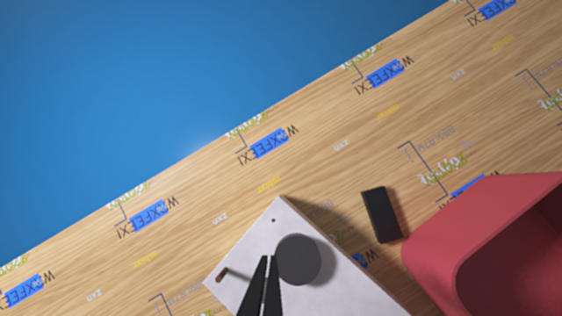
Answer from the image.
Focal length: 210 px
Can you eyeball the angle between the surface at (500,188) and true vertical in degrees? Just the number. 0
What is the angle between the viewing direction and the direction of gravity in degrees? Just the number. 8
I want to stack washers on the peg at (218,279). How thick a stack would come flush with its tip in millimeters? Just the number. 22
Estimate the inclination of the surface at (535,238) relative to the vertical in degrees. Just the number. 90
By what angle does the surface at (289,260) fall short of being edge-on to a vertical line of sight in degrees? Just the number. 90
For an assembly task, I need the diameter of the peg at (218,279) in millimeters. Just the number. 6
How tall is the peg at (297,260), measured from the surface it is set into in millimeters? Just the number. 12
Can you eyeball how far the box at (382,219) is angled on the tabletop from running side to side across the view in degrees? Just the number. 73
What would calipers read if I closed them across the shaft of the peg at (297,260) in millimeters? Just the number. 46
